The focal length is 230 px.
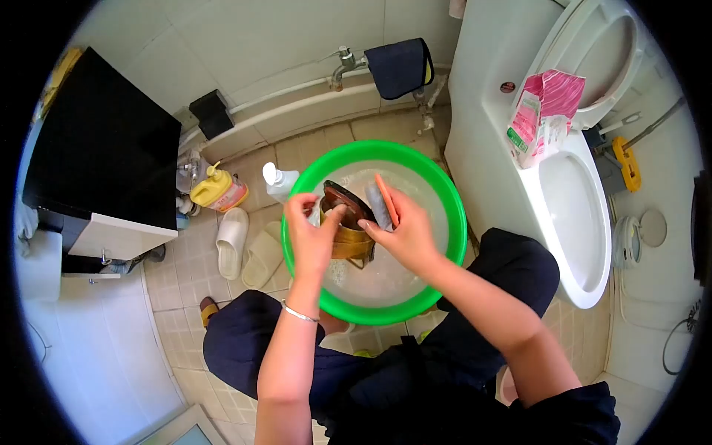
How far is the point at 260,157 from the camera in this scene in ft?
2.627

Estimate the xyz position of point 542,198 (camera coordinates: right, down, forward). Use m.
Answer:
(0.369, -0.060, 0.358)

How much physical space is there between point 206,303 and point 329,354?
1.933 ft

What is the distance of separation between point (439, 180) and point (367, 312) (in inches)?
12.03

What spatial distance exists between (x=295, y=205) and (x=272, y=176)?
0.697ft

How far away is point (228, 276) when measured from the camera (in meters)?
0.711

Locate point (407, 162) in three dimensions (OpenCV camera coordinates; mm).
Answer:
(92, -134, 447)

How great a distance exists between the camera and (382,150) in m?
0.440

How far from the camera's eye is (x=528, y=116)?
0.290 metres

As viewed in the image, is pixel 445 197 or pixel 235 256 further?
pixel 235 256

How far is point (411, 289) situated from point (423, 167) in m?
0.286

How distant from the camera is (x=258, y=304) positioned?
15.36 inches

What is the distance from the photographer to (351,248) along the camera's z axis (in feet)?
1.144

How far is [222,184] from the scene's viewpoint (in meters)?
0.596

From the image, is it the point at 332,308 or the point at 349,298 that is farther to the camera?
the point at 349,298

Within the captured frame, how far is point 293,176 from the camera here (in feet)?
1.768

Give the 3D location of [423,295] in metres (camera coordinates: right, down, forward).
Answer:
(0.119, 0.132, 0.426)

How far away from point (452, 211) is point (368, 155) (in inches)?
8.30

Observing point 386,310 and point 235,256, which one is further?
point 235,256

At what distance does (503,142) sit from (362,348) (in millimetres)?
723

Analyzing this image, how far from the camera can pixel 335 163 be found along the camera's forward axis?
44.5 centimetres

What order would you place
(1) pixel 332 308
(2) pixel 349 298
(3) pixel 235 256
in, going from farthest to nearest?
(3) pixel 235 256, (2) pixel 349 298, (1) pixel 332 308

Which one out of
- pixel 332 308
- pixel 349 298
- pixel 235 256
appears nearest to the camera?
pixel 332 308
